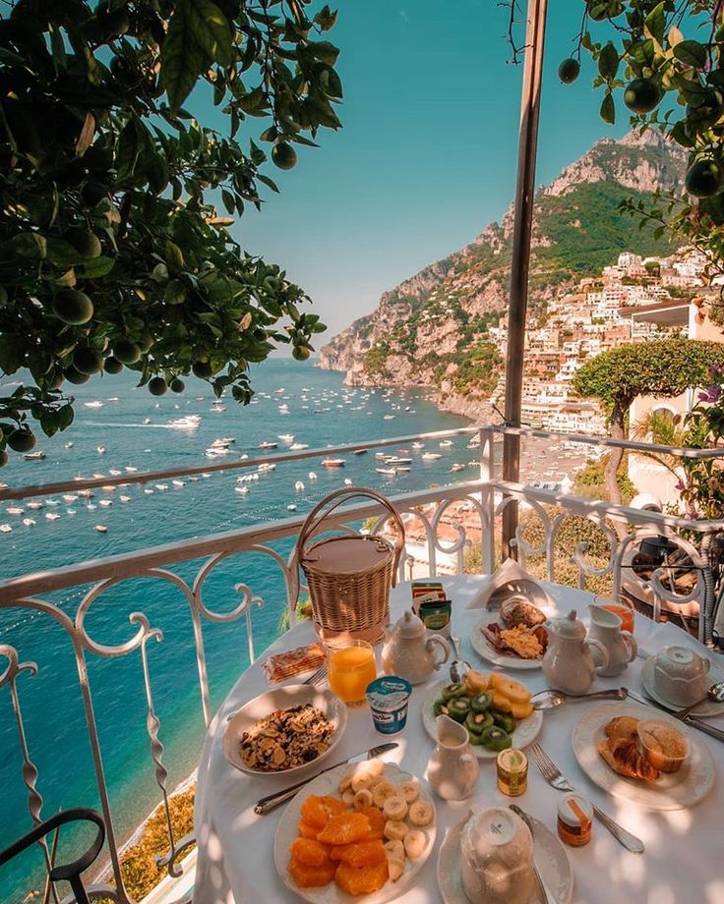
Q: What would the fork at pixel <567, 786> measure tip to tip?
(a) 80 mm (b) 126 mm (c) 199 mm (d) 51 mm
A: c
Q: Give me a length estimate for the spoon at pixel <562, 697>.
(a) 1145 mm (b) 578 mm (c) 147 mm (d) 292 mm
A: c
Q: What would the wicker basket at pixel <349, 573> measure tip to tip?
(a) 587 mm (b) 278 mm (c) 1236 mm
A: b
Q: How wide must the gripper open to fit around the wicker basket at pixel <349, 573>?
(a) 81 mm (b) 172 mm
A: b
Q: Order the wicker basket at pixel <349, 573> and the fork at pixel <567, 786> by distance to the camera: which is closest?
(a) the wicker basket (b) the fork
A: b
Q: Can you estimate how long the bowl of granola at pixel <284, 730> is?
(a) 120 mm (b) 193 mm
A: b
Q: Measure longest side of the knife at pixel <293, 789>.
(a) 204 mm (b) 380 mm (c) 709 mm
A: a
